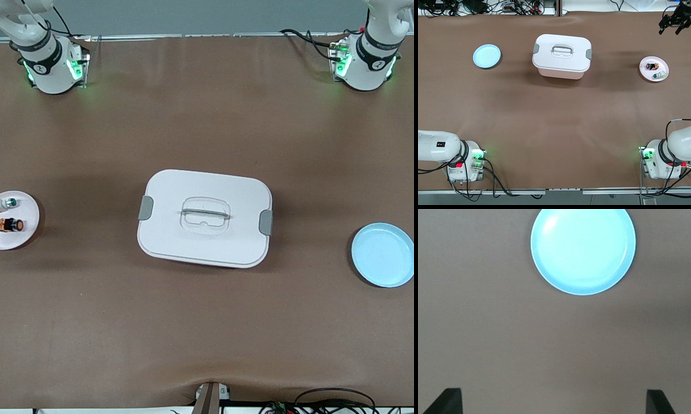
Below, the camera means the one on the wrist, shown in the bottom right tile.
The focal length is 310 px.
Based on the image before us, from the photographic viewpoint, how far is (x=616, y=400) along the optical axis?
2.049 feet

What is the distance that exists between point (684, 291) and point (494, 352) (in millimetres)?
380

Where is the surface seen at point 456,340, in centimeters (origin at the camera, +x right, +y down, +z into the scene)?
(-19.0, 5.6, 62.2)

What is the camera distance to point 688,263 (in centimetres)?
55.1

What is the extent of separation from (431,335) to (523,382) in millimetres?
199

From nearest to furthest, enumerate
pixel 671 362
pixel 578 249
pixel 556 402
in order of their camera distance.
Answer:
pixel 578 249, pixel 671 362, pixel 556 402

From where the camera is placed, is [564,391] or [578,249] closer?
[578,249]

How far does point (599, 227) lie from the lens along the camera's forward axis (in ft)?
1.79

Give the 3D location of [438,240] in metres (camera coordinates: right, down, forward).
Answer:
(-0.213, -0.130, 0.579)

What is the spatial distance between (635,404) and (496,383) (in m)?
0.28

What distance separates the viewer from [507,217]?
559 millimetres

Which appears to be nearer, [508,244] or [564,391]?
[508,244]

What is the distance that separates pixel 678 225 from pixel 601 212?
141mm

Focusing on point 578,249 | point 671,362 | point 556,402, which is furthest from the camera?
point 556,402

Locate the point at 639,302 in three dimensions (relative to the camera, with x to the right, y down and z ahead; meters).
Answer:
(0.158, -0.016, 0.576)

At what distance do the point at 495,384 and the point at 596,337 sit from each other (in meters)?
0.22

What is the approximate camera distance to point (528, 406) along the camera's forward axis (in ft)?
2.11

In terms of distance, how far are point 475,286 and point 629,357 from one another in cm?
32.2

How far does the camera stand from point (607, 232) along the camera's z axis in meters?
0.55

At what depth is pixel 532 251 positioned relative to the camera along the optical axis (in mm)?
556

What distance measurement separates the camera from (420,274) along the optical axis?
0.60 m

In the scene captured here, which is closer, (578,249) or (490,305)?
(578,249)

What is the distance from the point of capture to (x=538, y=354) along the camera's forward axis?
0.61 meters
